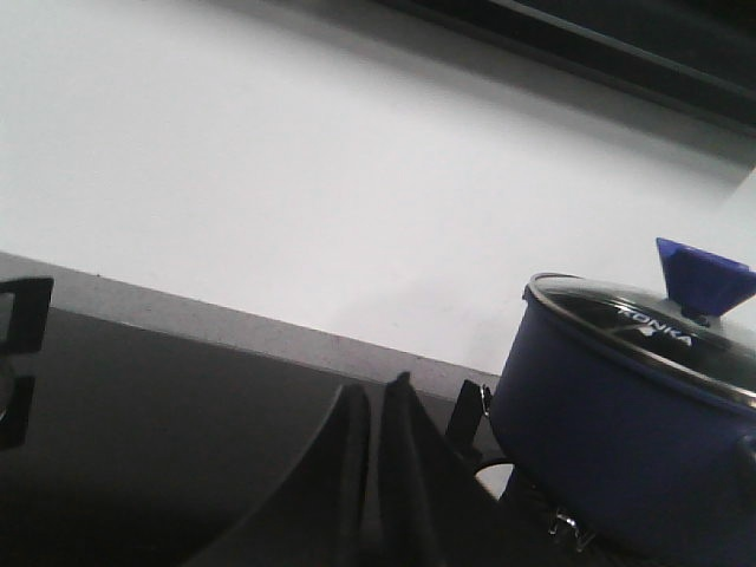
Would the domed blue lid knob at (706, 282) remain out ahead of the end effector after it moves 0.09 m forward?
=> yes
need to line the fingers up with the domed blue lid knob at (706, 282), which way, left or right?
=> right
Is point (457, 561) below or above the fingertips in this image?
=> below
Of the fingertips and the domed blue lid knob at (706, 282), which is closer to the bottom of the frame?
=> the fingertips
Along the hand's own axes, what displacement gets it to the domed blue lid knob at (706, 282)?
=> right by 0.166 m, down by 0.041 m, forward by 0.171 m
